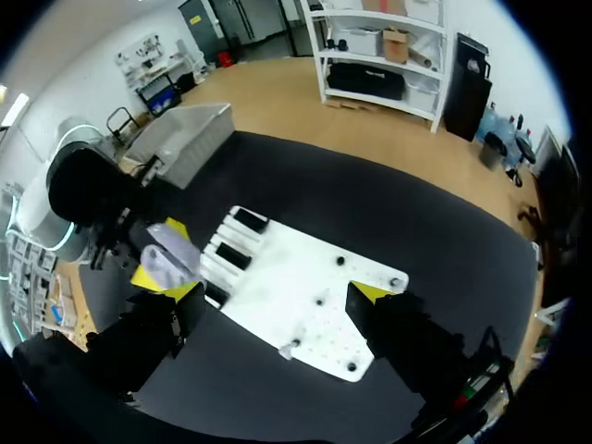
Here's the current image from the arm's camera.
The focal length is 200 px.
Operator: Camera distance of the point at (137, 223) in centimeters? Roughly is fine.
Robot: 15
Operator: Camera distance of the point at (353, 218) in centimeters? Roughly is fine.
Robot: 28
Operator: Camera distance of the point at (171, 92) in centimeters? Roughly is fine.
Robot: 239
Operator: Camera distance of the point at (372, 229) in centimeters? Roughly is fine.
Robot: 27
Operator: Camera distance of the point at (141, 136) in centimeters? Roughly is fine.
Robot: 49
